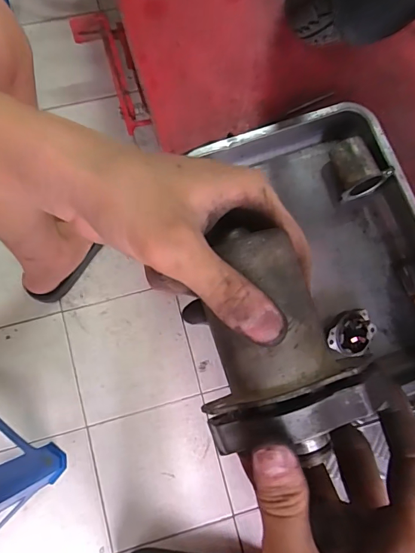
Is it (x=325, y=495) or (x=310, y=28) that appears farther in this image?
(x=310, y=28)

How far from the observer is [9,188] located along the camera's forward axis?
20.5cm

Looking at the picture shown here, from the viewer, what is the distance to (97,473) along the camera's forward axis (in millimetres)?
688

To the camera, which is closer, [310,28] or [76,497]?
[310,28]

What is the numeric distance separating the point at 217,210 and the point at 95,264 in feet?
1.973

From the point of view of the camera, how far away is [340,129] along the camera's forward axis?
620mm

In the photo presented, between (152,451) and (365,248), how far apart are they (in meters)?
0.474

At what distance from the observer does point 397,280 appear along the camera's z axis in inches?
23.07

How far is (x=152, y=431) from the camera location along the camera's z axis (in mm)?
709

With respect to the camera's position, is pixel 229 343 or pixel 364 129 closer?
pixel 229 343

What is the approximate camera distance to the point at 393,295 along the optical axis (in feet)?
1.892

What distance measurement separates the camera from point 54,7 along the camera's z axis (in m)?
0.867

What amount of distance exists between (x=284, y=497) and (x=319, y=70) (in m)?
0.672

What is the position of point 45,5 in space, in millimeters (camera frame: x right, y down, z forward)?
(-338, -565, 868)

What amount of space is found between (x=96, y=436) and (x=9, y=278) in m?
0.315

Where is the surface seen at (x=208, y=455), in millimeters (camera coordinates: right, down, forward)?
(3, 304, 704)

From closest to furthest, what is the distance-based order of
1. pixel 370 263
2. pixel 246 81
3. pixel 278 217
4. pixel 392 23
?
pixel 278 217 → pixel 392 23 → pixel 370 263 → pixel 246 81

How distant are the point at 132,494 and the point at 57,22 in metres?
0.919

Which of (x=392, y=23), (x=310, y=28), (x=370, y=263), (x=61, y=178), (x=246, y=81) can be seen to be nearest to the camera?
(x=61, y=178)

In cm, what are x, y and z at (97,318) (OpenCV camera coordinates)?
(-19.5, 7.4, 73.9)

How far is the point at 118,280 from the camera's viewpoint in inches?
29.54

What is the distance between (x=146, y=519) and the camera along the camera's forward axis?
2.231 ft

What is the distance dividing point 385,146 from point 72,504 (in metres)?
0.734
